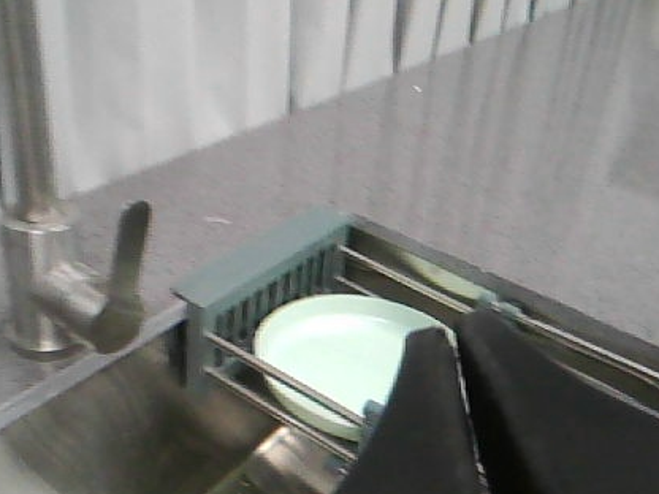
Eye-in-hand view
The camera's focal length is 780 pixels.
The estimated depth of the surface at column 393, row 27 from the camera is 101.0 centimeters.
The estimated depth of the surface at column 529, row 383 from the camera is 9.4 centimeters.
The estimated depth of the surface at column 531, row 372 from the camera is 9.8 centimeters.
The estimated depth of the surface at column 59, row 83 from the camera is 62.7 centimeters.
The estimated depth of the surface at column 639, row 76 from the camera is 108.6 centimeters.
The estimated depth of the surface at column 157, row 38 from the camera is 69.9 centimeters.
